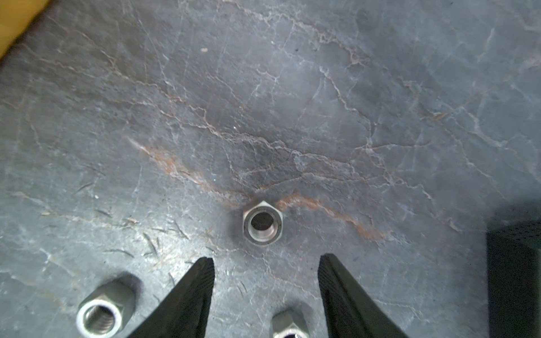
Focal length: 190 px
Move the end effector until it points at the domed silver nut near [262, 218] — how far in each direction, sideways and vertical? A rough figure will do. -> 4 millimeters left / 5 millimeters up
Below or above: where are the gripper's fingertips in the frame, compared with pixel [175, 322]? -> Above
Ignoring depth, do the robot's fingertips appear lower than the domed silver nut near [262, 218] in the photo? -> Yes
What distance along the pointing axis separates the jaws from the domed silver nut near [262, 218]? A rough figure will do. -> Roughly 30 millimeters
